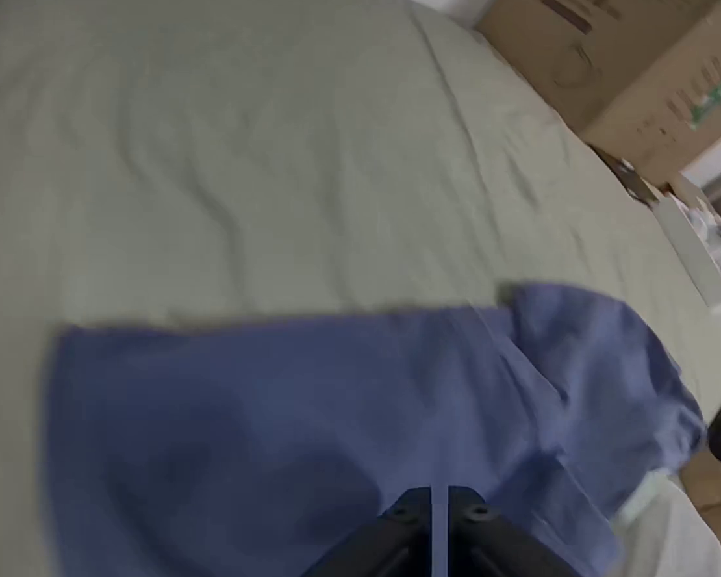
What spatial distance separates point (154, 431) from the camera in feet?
0.43

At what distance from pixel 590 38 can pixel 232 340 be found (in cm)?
93.1

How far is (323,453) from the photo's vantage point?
5.97 inches

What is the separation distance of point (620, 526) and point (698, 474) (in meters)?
1.15

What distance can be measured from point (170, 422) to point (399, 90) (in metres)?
0.40

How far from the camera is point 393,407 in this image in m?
0.17

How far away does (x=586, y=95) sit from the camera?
25.22 inches

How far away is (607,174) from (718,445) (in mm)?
632

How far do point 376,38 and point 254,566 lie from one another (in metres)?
0.61

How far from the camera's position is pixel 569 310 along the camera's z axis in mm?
242

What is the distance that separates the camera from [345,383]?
0.17 m

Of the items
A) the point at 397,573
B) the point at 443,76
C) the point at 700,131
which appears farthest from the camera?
the point at 700,131

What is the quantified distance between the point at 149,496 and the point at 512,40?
45.01 inches

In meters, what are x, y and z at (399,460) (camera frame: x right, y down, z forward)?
(0.016, 0.080, 0.160)

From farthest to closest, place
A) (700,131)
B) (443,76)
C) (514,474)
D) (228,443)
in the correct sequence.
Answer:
(700,131), (443,76), (514,474), (228,443)

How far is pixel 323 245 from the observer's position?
0.22 m

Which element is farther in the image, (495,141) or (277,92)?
(495,141)

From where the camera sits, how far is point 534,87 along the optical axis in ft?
2.51

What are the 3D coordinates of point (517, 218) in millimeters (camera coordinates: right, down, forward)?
(146, -70, 327)

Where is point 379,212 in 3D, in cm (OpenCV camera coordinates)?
(1.2, -5.3, 25.5)

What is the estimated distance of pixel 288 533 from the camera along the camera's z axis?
0.13 m

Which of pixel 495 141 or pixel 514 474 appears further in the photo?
pixel 495 141

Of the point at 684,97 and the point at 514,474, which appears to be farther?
the point at 684,97
